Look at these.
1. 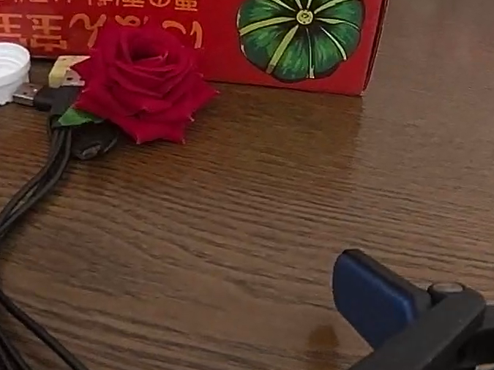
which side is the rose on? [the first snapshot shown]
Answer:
left
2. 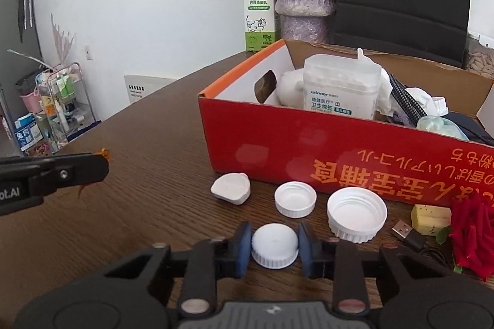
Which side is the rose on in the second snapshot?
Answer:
right
